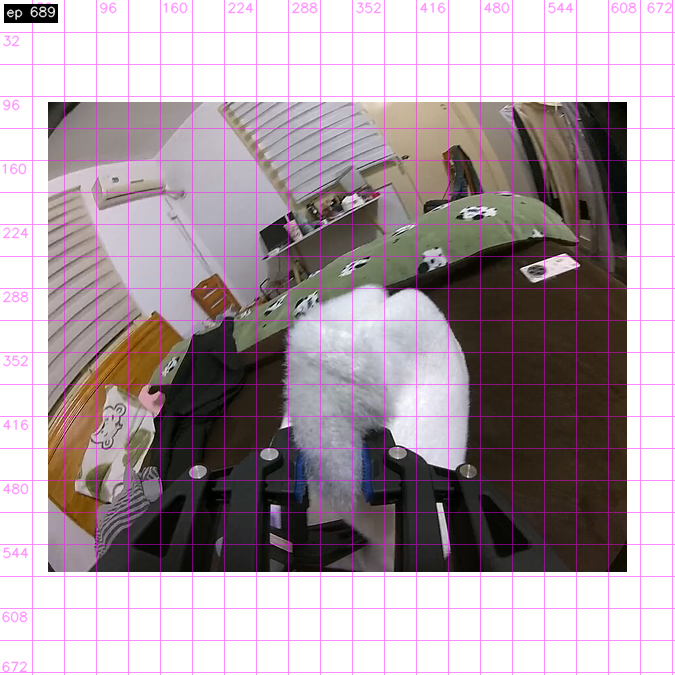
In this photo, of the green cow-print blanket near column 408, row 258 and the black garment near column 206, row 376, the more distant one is the black garment.
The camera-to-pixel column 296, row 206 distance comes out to 1.8 meters.
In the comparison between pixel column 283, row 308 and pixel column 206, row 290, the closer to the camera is pixel column 283, row 308.
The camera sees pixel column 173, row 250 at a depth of 1.7 meters.
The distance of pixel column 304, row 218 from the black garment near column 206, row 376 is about 1.6 meters.
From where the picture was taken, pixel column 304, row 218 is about 1.8 meters away.
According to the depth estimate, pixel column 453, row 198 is 1.4 meters from the camera.
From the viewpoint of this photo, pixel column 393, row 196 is 1.7 meters away.
